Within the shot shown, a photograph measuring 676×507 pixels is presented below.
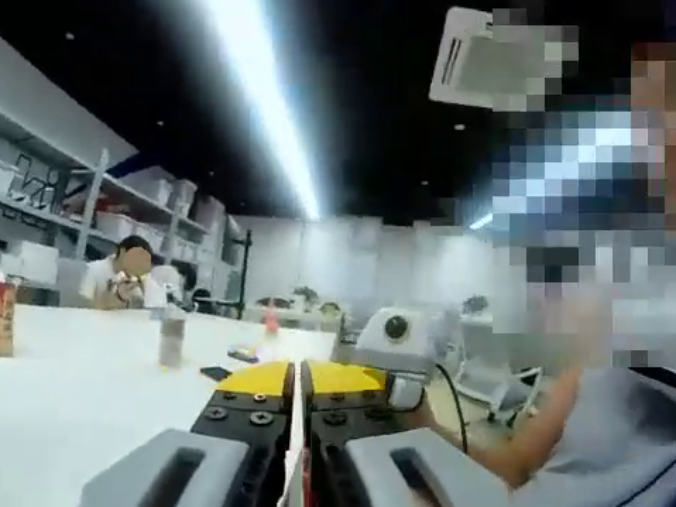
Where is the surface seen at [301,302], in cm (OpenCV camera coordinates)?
(-46.1, 63.3, 374.8)

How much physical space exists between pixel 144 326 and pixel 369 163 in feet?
10.093

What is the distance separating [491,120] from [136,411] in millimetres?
3087

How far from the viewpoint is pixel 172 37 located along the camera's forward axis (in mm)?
1543

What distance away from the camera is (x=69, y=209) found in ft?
6.799

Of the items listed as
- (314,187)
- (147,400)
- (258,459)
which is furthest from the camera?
(314,187)

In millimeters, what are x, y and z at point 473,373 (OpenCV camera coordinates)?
(959, 853, 1815)

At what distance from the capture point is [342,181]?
13.690 ft

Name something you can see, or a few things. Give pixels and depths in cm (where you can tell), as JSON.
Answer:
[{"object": "seated person", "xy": [127, 274]}, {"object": "forearm", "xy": [548, 431]}, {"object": "white table", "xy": [50, 404]}, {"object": "small bottle", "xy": [172, 336], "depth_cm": 72.8}]

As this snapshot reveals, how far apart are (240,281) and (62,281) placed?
1.431 meters

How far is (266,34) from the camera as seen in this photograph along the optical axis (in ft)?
5.302

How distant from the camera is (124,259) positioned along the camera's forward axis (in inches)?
58.72

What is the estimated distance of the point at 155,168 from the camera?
12.093 feet

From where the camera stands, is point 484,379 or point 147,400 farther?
point 484,379

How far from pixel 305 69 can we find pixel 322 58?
19.8 cm

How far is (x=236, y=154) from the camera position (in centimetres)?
352.0

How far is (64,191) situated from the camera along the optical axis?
1.997 m

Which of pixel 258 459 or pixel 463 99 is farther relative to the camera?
pixel 463 99
